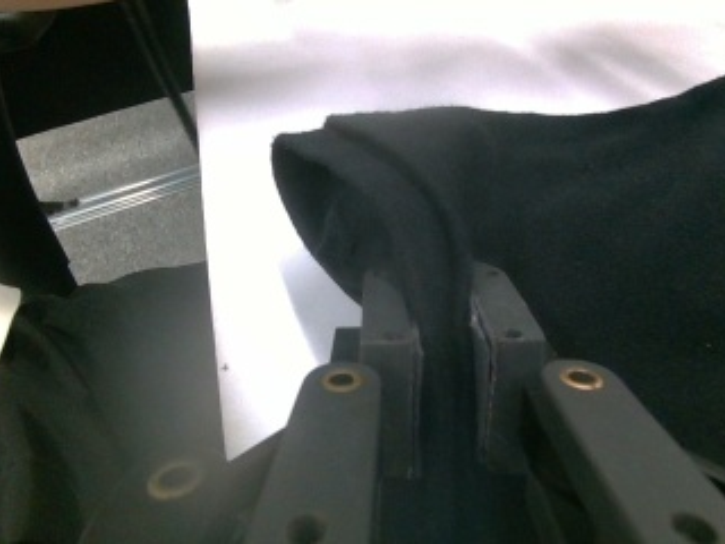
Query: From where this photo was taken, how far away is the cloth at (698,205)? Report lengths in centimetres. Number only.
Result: 17.0
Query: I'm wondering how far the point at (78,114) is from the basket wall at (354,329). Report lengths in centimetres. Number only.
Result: Not in frame
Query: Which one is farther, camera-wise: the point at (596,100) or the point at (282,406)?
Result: point at (596,100)
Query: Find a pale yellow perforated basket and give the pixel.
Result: Pale yellow perforated basket not visible
